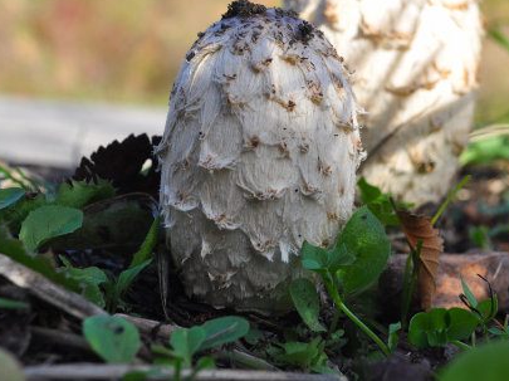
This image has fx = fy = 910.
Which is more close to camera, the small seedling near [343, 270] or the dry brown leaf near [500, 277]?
small seedling

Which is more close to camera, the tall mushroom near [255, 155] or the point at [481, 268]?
tall mushroom near [255, 155]

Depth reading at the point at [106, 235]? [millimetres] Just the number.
264

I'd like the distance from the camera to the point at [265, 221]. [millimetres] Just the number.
245

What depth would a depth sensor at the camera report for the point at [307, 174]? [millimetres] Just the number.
246

